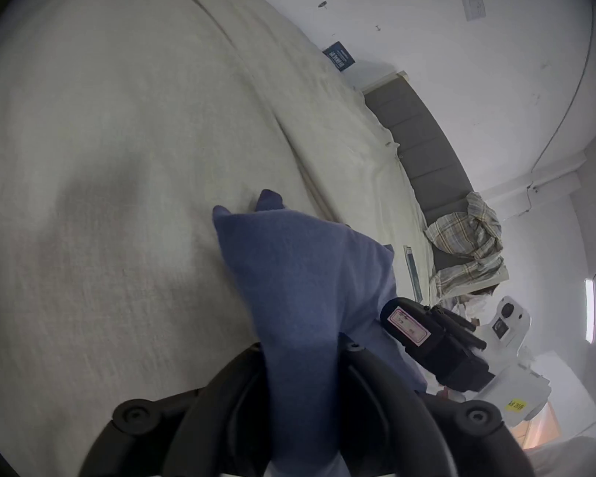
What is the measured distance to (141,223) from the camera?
83mm

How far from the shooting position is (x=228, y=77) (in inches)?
6.07

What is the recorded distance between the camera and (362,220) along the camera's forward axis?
0.312 meters

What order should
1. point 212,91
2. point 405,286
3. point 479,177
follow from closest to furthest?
point 212,91 → point 405,286 → point 479,177

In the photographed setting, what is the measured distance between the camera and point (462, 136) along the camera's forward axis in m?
1.540

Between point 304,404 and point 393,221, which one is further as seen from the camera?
point 393,221

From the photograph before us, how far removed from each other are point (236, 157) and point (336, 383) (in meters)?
0.152

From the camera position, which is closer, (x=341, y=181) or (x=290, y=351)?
(x=290, y=351)

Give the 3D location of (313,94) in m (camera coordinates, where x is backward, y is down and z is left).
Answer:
(-0.326, -0.264, -0.027)

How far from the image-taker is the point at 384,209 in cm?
43.1

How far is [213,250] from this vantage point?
0.373 feet

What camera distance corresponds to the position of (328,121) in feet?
1.095

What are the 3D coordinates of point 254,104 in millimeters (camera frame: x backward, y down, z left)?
(-175, -129, 43)

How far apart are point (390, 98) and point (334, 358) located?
4.068 ft

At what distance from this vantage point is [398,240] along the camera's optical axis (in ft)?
1.568

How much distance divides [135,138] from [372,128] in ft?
2.545

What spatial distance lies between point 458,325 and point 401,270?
0.317m

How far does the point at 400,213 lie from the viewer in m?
0.560

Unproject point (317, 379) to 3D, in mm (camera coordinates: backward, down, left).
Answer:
(-74, 58, -7)

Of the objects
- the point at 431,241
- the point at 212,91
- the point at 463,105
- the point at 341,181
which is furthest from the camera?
the point at 463,105

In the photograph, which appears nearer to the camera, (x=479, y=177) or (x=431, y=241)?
(x=431, y=241)

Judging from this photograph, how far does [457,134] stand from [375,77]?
124.2cm

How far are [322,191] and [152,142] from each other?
180 millimetres
